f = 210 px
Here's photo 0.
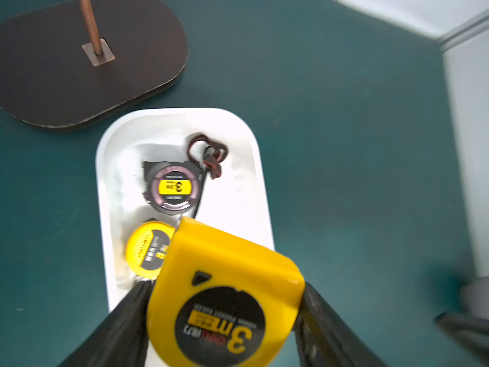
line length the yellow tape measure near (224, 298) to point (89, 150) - 230 mm
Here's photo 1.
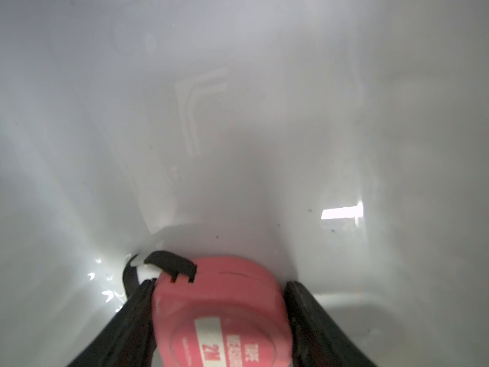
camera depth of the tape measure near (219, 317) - 75 mm
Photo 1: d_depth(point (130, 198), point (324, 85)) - 21 mm
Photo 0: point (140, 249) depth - 206 mm
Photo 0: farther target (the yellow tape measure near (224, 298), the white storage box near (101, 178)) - the white storage box
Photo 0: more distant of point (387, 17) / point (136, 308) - point (387, 17)
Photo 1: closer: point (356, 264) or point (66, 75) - point (66, 75)
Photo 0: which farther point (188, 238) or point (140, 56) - point (140, 56)
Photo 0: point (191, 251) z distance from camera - 74 mm
